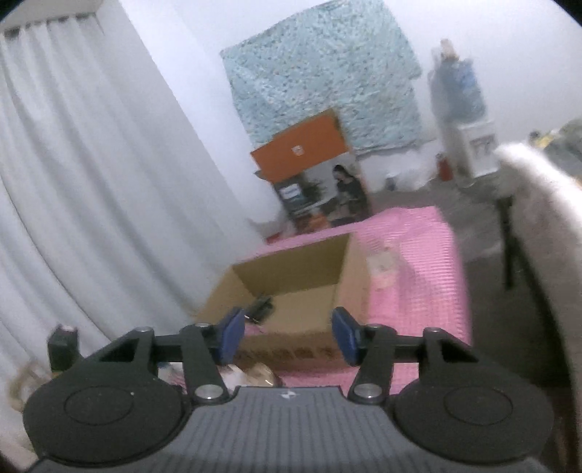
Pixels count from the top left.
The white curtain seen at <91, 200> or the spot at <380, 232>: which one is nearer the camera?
The spot at <380, 232>.

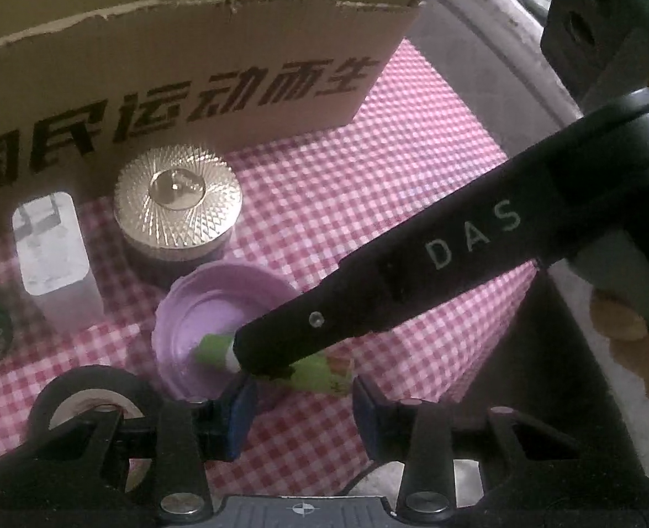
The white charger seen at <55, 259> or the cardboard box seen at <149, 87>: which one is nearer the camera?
The white charger.

